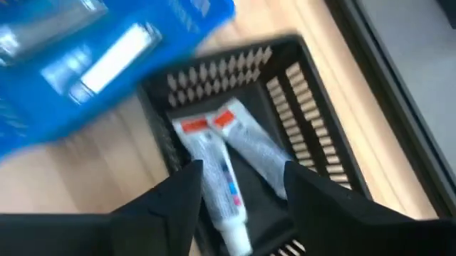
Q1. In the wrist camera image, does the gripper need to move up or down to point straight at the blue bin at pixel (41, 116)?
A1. Up.

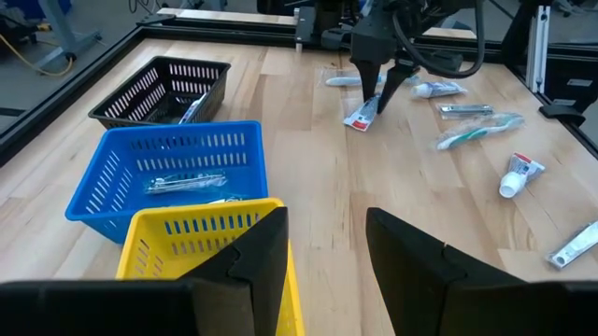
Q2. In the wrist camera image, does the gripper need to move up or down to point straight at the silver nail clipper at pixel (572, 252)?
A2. Down.

